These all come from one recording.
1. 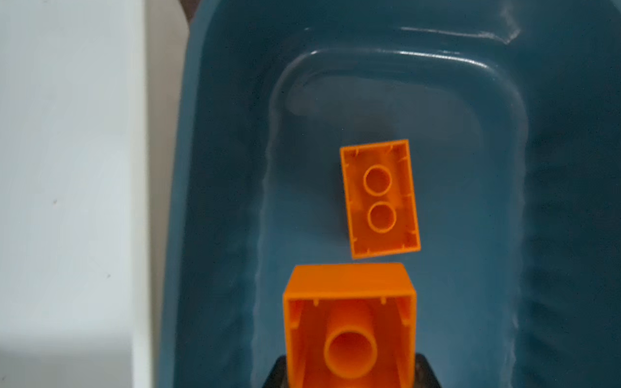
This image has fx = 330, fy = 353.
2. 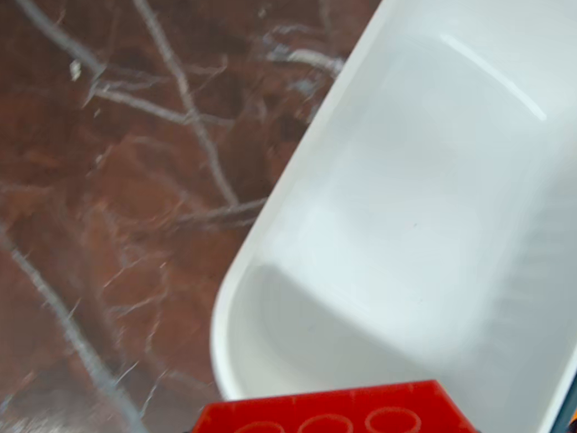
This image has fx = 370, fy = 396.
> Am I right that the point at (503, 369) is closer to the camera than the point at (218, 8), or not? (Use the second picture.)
yep
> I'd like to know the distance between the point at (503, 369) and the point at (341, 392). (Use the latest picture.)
15.4 cm
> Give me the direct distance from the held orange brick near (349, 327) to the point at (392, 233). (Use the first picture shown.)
8.6 cm
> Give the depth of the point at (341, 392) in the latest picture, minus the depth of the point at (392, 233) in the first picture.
-6.5 cm
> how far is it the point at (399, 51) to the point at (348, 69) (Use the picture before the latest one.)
2.7 cm
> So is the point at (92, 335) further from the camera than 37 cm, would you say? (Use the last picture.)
nope
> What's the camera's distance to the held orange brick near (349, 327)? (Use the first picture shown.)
7.2 cm
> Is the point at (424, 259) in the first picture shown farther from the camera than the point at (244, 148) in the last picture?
nope
